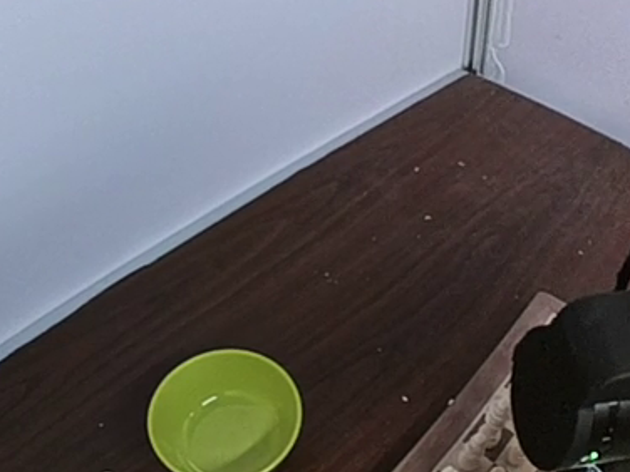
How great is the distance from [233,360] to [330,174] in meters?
0.31

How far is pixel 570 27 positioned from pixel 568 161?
0.744ft

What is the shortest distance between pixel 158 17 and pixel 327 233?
0.28 metres

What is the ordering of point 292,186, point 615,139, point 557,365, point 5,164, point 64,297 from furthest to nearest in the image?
point 615,139
point 292,186
point 64,297
point 5,164
point 557,365

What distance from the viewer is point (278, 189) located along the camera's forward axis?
2.140 ft

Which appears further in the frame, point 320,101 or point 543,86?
point 543,86

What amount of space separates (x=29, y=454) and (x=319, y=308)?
294 mm

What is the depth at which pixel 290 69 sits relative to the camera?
0.63 meters

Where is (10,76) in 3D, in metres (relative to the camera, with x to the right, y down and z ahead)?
(-0.247, -0.135, 0.405)

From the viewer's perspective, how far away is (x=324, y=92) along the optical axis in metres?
0.69

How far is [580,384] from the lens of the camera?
0.570 feet

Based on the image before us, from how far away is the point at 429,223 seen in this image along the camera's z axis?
601 millimetres

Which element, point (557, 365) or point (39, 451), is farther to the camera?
point (39, 451)

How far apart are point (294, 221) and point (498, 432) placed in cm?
31.7

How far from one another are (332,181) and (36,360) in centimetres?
38.2

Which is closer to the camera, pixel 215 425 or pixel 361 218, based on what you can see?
pixel 215 425

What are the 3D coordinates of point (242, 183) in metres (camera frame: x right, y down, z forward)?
(-0.086, -0.063, 0.662)

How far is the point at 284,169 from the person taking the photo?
2.236ft

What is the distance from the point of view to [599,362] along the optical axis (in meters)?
0.17

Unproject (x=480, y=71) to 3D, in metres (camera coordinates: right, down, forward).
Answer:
(0.278, -0.276, 0.896)

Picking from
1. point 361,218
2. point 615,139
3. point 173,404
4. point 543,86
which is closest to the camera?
point 173,404

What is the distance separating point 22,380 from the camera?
467mm

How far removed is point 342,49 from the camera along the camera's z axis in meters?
0.68
